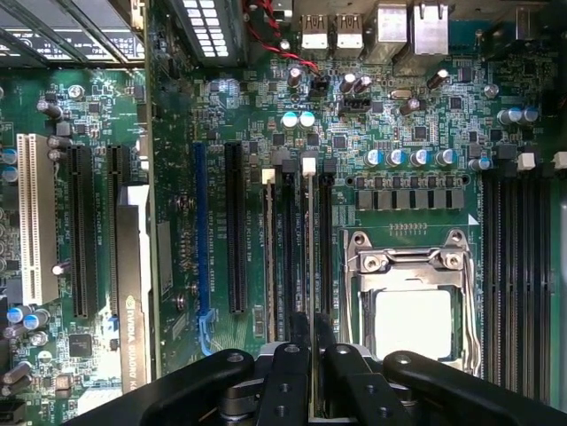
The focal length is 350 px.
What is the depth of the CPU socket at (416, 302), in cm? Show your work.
True size: about 7.3 cm
Edges: (345, 305), (474, 301)
Size in pixels = sqrt((474 - 345)^2 + (305 - 301)^2) = 129 px
Depth = focal length * true size / size in pixels = 350 * 7.3 / 129 = 19.8 cm
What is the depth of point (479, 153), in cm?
19.5
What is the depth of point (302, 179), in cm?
18.8
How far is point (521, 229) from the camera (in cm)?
19.6
